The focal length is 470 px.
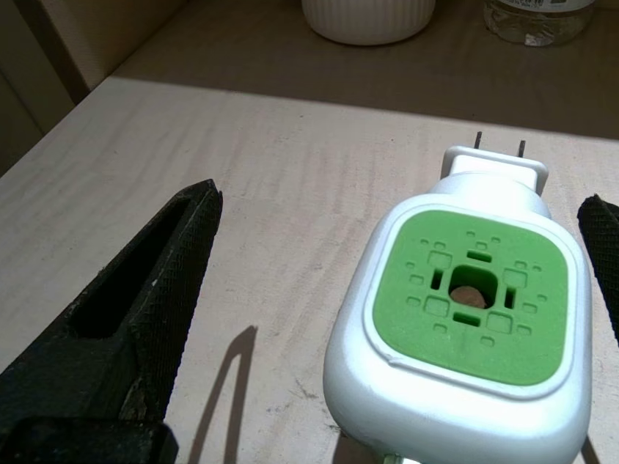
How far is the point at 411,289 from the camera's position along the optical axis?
0.088m

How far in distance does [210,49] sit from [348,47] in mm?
93

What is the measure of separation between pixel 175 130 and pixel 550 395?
242mm

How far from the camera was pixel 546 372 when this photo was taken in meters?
0.076

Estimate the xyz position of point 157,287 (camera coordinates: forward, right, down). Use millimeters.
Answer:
(84, -25, 9)

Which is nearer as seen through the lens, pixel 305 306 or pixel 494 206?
pixel 494 206

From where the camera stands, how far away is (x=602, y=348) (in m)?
0.159

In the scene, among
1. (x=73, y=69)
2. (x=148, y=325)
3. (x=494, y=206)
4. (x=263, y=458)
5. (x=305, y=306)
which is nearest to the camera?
(x=148, y=325)

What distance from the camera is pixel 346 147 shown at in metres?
0.246

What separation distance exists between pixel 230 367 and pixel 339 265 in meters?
0.058

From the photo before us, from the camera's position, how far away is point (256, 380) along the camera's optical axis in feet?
0.567

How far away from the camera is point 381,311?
3.38 inches

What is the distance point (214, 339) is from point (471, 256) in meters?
0.120

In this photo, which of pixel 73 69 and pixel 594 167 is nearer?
pixel 594 167

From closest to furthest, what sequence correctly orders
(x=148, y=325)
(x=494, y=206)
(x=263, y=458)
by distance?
(x=148, y=325), (x=494, y=206), (x=263, y=458)

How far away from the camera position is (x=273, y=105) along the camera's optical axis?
277 millimetres

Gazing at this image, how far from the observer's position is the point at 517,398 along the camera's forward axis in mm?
74

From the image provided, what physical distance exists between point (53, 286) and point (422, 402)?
18.4 centimetres

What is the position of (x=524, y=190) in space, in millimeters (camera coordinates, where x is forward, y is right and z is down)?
(108, 52, -10)

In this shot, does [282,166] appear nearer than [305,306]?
No

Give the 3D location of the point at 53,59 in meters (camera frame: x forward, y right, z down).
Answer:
(0.289, -0.147, -0.100)

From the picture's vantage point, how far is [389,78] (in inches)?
11.11

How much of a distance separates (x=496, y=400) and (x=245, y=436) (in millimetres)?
109
